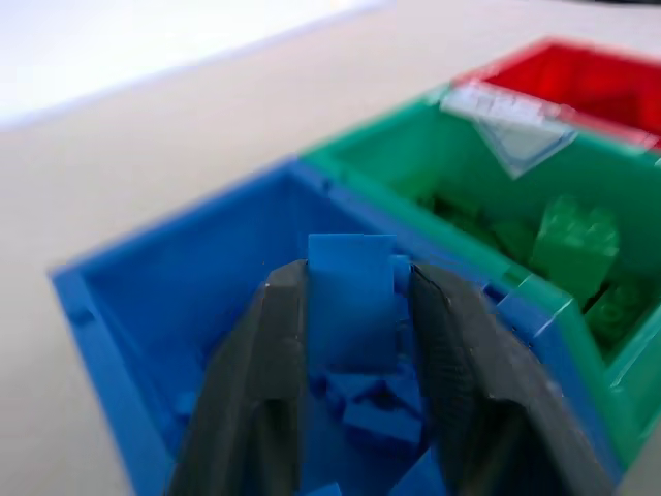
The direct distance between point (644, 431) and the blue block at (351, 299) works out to 11.5 centimeters.
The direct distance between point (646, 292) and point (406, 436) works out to 14.8 centimeters.
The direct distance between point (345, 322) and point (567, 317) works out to 7.8 centimeters.
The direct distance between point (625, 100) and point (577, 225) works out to 16.0 centimeters.
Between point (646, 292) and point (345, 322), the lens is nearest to point (345, 322).
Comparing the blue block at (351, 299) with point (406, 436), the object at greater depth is point (406, 436).
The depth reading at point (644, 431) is 13.1 centimeters.
